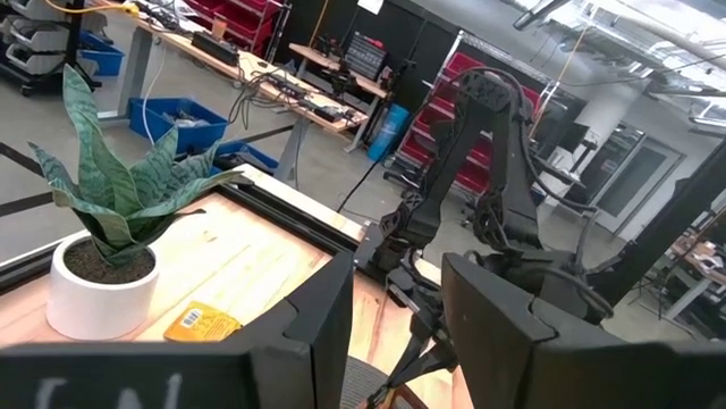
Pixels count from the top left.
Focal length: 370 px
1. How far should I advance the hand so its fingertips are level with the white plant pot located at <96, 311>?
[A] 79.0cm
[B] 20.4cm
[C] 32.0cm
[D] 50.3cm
[B] 20.4cm
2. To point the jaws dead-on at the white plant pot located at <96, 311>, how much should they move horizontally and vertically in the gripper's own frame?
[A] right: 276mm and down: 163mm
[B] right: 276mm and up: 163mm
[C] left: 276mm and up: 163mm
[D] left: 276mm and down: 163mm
[D] left: 276mm and down: 163mm
